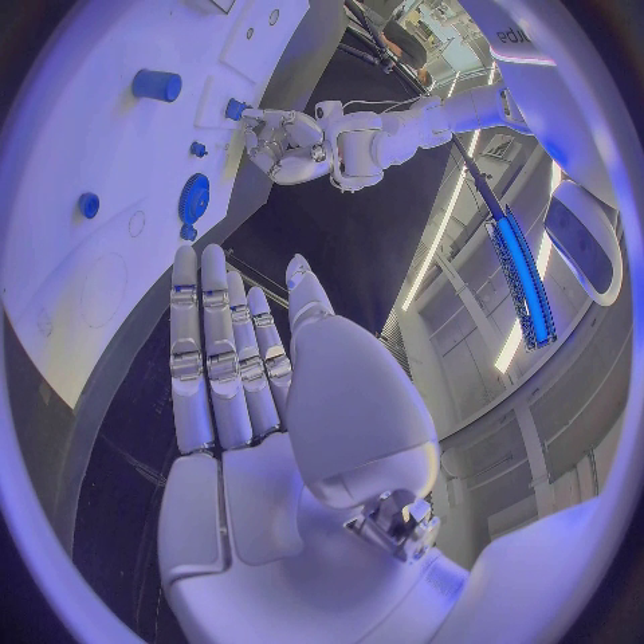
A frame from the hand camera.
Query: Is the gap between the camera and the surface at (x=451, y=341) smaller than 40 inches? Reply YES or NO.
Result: NO
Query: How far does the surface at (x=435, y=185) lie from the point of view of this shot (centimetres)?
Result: Around 114.2 centimetres.
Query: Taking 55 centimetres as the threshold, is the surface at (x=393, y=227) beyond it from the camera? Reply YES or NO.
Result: YES
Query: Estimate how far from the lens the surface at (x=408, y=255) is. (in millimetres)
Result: Looks like 1292 millimetres.
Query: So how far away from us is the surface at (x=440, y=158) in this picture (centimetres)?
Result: Roughly 106.1 centimetres from the viewpoint.
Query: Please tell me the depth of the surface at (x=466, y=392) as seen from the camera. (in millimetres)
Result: It's 2016 millimetres away.
